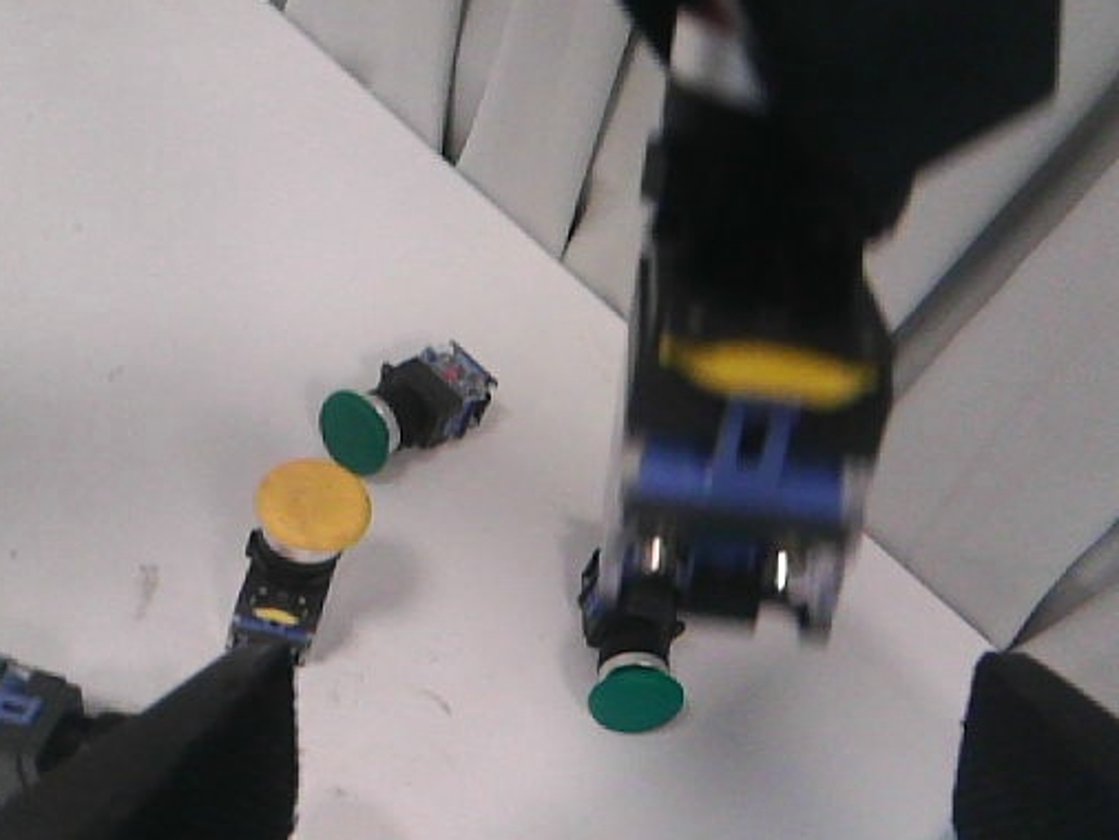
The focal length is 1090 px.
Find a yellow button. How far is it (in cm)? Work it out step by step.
Position in the image: (315, 505)
Endpoints: (257, 506), (370, 506)
Size in the image = 370 - 257 = 113 px
Physical size: about 3.6 cm
Distance = focal length * physical size / size in the image = 1090 * 3.6 / 113 = 34.7 cm
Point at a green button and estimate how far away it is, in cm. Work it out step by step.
Position in the image: (638, 697)
Endpoints: (589, 699), (682, 699)
Size in the image = 682 - 589 = 93 px
Physical size: about 3.7 cm
Distance = focal length * physical size / size in the image = 1090 * 3.7 / 93 = 43.4 cm
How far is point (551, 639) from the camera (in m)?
0.466
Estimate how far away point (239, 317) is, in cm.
51.7
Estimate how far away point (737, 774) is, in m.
0.459
